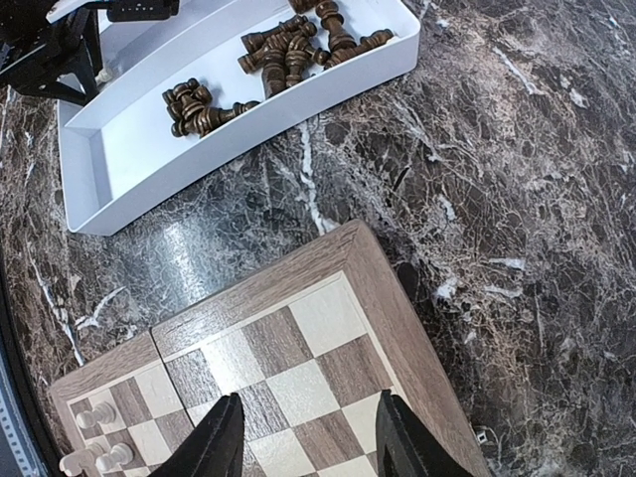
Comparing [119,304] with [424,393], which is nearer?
[424,393]

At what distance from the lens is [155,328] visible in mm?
189

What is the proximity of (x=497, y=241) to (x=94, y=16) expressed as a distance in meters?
0.338

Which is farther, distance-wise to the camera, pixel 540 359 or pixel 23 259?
pixel 23 259

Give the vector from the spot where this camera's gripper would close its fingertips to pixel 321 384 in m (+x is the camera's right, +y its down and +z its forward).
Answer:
(0.006, 0.022, 0.071)

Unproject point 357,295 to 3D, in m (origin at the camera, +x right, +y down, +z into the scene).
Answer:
(0.024, 0.028, 0.166)

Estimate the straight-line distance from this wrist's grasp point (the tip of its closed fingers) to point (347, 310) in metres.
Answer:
0.077

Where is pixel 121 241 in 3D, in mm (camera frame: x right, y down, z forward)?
(-142, 2, 233)

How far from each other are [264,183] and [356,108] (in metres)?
0.075

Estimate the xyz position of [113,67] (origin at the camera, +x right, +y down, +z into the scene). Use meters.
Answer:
(-0.186, -0.164, 0.260)

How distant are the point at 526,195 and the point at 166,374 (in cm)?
24.2

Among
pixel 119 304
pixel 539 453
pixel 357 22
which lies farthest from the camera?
pixel 119 304

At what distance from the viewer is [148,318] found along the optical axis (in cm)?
22.0

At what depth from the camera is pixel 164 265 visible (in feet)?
0.726

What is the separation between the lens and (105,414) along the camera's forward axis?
18.6 cm

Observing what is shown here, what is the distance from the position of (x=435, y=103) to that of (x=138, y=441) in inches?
11.67

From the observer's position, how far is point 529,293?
0.167 meters

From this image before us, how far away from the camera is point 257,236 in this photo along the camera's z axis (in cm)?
20.8

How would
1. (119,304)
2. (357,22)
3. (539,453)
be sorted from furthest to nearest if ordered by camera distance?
(119,304) → (357,22) → (539,453)

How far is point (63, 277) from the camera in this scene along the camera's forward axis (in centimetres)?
24.6

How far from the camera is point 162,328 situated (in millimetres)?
188

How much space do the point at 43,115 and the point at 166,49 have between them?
20.6 centimetres

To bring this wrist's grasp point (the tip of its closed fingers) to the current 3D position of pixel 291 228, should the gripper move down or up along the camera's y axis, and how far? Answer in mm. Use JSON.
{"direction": "up", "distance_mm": 59}

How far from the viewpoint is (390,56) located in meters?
0.173

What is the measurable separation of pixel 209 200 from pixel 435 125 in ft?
0.500

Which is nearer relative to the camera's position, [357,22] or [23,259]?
[357,22]

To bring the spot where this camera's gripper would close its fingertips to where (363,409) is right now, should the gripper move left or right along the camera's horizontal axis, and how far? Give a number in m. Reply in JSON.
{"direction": "right", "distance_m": 0.027}
